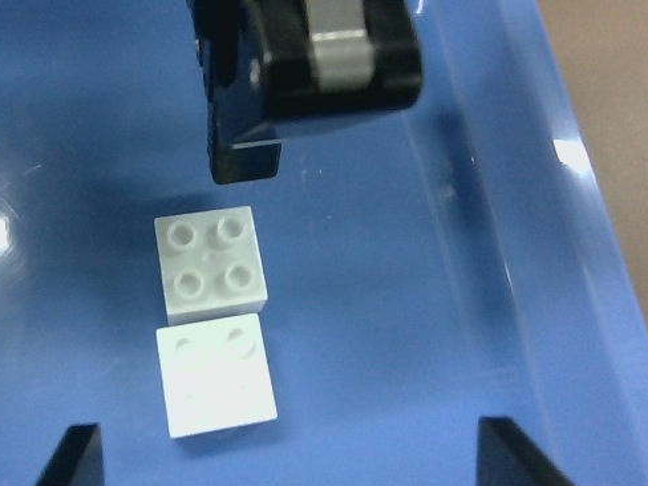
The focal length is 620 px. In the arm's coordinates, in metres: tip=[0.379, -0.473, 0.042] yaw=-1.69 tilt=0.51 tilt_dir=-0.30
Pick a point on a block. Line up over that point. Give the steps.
Block: pixel (215, 375)
Spot straight below the gripper: (265, 441)
Error right in the image ≈ -0.017 m
Error up in the image ≈ 0.018 m
Image right, in the arm's axes = (cos(yaw), sin(yaw)) = (cos(-1.69), sin(-1.69)) = (-0.119, -0.993)
Image up, in the arm's axes = (-sin(yaw), cos(yaw)) = (0.993, -0.119)
Move = error right · image right + error up · image up = -0.017 · (-0.119, -0.993) + 0.018 · (0.993, -0.119) = (0.020, 0.015) m
Goal = tip + move = (0.379, -0.473) + (0.020, 0.015) = (0.399, -0.458) m
Length of the move = √(0.020² + 0.015²) = 0.025 m
Lined up before the move (within 0.02 m)? 0.025 ≥ 0.02, so no
